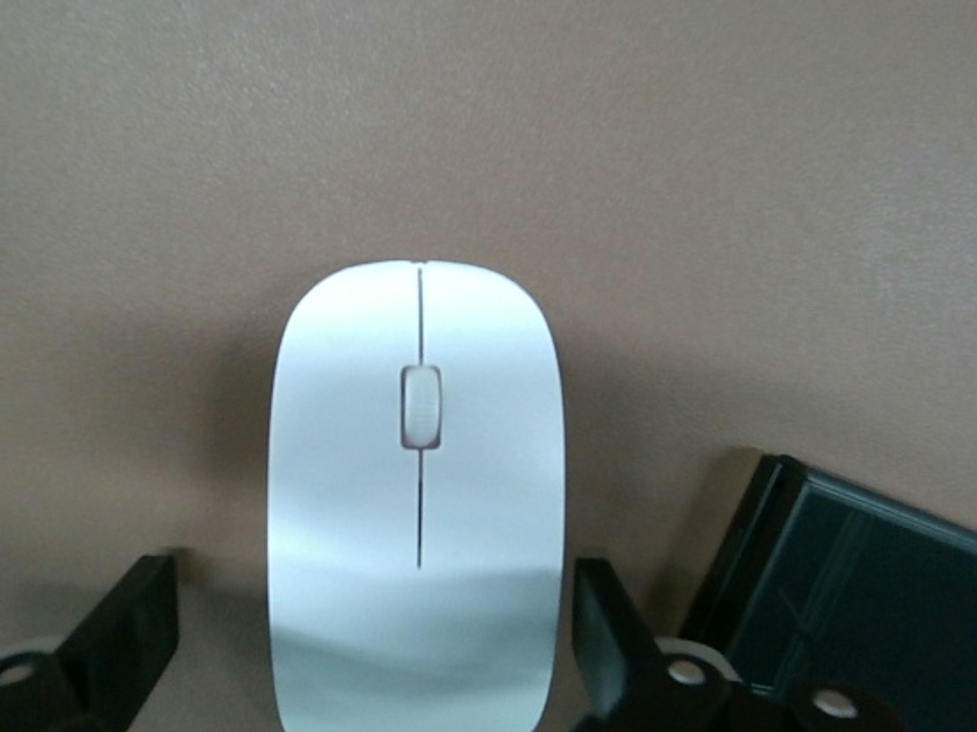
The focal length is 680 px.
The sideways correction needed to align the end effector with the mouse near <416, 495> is 10 mm right.
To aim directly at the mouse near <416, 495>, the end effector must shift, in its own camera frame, up.
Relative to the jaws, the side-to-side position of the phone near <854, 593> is 106 mm right.
